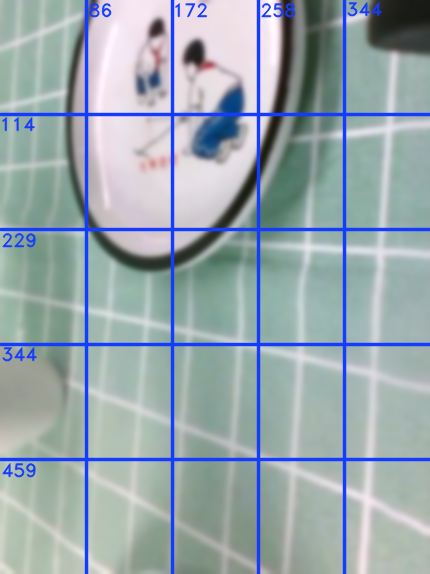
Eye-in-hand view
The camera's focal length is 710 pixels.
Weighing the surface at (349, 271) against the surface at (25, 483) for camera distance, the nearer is the surface at (349, 271).
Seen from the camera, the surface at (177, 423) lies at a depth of 35 centimeters.
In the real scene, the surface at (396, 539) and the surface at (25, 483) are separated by 28 centimeters, point to point.
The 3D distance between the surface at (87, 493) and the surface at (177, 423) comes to 9 centimeters.
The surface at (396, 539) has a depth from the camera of 26 centimeters.
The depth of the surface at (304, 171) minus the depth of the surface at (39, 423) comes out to -15 centimeters.
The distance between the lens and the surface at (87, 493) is 41 centimeters.
